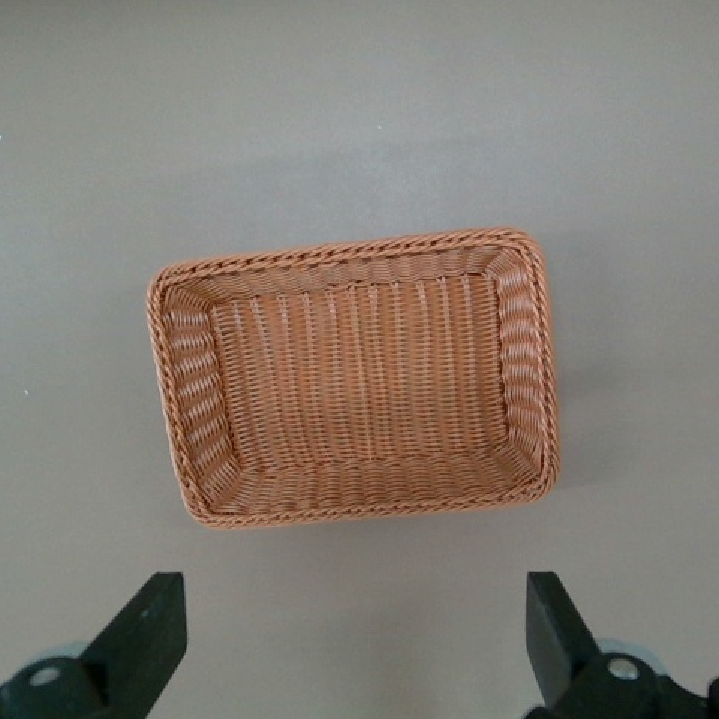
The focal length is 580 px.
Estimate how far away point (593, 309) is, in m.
0.547
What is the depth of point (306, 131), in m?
0.528
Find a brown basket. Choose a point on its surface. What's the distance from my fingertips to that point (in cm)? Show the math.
Where the fingertips would meet: pixel (357, 585), depth ≈ 16.4 cm
Brown basket: pixel (360, 252), depth ≈ 49.1 cm
Ahead = object depth - fingertip depth = 49.1 - 16.4 = 32.7 cm
Right of the fingertips ≈ -1.8 cm
Down from the fingertips ≈ -15.8 cm
Straight-line distance = √(ahead² + right² + down²) = √(32.7² + (-1.8)² + (-15.8)²) = 36.4 cm
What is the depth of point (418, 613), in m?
0.600
